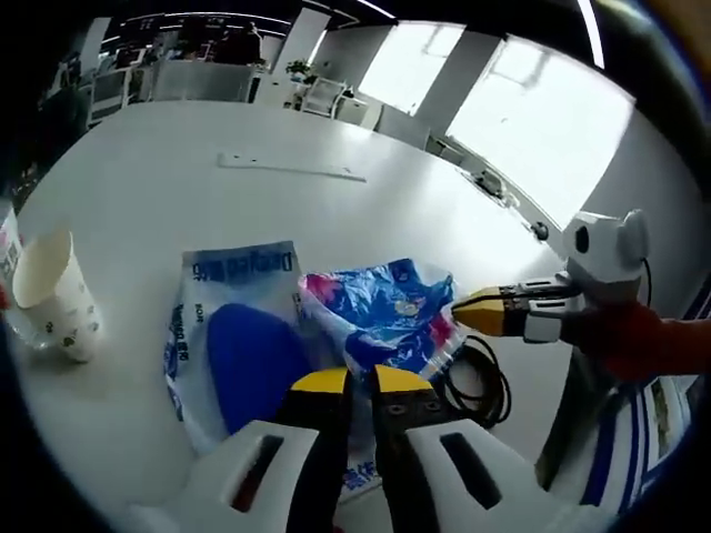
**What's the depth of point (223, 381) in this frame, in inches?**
Approximately 4.6 in.

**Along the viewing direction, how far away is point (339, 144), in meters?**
Approximately 0.585 m.

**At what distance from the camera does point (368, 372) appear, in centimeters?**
Approximately 11.9 cm.

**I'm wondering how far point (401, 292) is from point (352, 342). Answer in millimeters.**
Approximately 73 mm.

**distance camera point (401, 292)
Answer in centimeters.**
Approximately 17.9 cm.

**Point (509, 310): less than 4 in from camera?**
No.

